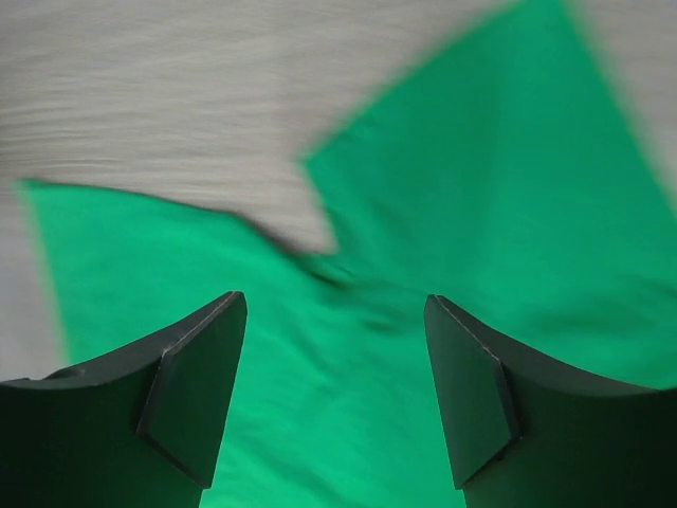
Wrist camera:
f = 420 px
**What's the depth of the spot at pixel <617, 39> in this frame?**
19.2 cm.

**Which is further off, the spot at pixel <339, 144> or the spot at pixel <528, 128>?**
The spot at pixel <339, 144>.

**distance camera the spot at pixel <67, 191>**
38.7 cm.

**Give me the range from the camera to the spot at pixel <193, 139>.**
31.1 cm.

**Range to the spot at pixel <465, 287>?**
24.9 cm.

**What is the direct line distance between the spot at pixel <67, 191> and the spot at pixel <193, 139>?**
16.8 cm.

